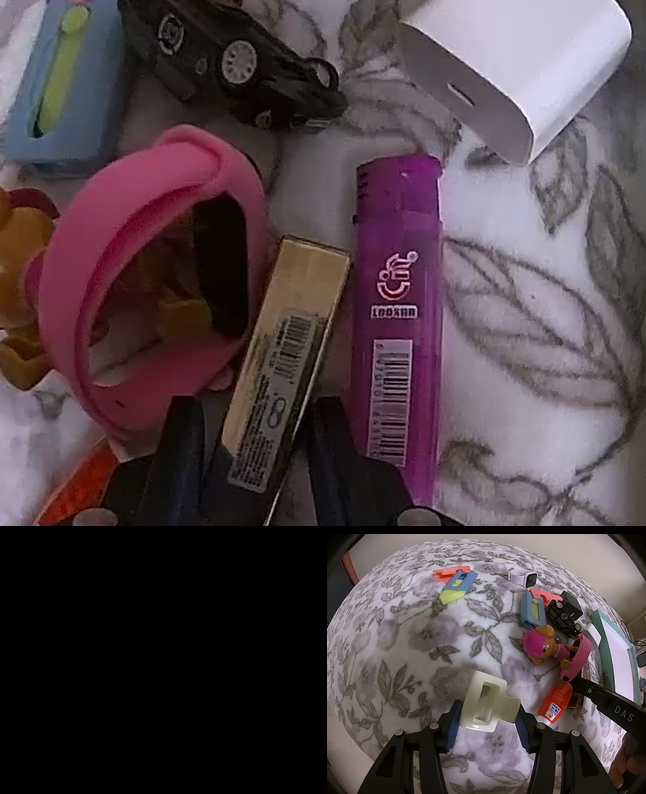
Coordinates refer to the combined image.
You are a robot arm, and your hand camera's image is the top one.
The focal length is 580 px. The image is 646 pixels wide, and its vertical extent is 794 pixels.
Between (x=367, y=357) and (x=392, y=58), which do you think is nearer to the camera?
(x=367, y=357)

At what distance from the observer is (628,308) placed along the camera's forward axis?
0.390 ft

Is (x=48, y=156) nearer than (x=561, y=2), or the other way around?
(x=561, y=2)

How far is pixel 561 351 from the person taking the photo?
120 mm

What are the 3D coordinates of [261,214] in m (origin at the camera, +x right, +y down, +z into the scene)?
(-0.013, -0.010, 0.118)

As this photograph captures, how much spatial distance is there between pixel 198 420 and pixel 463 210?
0.076 metres

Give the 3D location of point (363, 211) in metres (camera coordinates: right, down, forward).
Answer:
(0.009, -0.012, 0.129)

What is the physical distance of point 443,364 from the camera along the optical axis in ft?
0.411

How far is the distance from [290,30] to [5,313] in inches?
4.30

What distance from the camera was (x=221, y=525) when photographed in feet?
0.343

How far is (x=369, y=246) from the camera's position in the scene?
4.97 inches

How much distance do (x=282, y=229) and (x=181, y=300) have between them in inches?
1.28

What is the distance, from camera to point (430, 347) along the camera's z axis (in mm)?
117

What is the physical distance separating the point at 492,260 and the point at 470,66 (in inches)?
1.73

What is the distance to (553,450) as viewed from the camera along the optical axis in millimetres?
115

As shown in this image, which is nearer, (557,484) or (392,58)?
(557,484)

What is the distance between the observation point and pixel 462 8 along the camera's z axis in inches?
4.65
